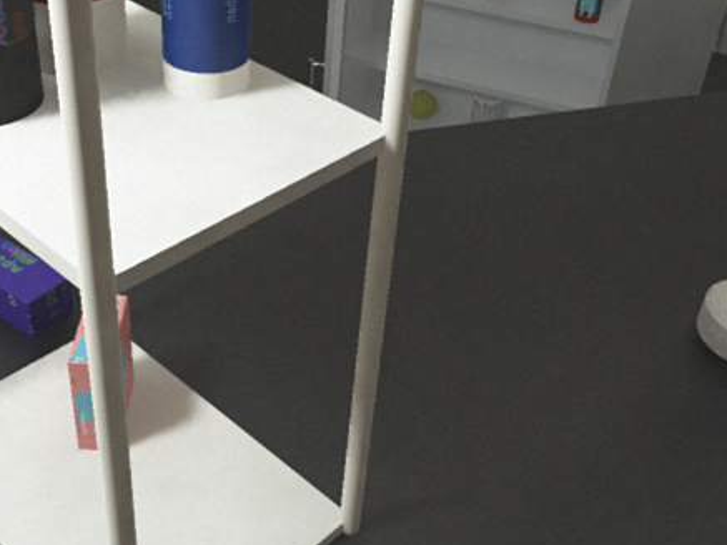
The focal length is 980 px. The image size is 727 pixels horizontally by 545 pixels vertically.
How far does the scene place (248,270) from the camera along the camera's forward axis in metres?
0.883

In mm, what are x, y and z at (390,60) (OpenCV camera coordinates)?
(12, -100, 458)

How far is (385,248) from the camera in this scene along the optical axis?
52.1 cm

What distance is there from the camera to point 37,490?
65.8 centimetres

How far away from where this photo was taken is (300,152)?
0.461 meters

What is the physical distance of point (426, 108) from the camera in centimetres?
247.6

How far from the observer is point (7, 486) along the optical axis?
65.9cm

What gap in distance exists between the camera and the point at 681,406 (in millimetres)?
794

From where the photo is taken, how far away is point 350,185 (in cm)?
100.7

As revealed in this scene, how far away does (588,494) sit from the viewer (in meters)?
0.715

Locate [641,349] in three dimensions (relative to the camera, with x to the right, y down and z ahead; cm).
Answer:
(23.1, 6.4, 84.3)

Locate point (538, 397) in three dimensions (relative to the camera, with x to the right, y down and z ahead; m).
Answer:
(0.136, 0.098, 0.787)

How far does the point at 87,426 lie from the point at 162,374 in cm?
9.2
